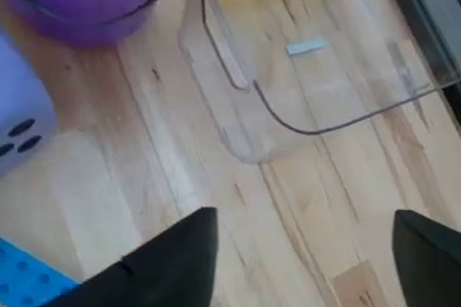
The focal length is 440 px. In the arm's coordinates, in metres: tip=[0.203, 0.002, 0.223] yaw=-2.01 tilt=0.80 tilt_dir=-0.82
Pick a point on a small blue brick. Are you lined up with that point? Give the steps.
Small blue brick: at (20, 274)
Going straight down, the gripper lands at: (163, 287)
Error right in the picture ≈ -0.093 m
Error up in the picture ≈ 0.005 m
Picture right, in the arm's axes = (cos(yaw), sin(yaw)) = (cos(-2.01), sin(-2.01)) = (-0.425, -0.905)
Picture up, in the arm's axes = (-sin(yaw), cos(yaw)) = (0.905, -0.425)
Move = error right * picture right + error up * picture up = -0.093 * (-0.425, -0.905) + 0.005 * (0.905, -0.425) = (0.044, 0.082) m
Goal = tip + move = (0.203, 0.002) + (0.044, 0.082) = (0.247, 0.084) m
Length of the move = sqrt(0.044^2 + 0.082^2) = 0.093 m
Lined up (within 0.02 m)? 0.093 >= 0.02, so no
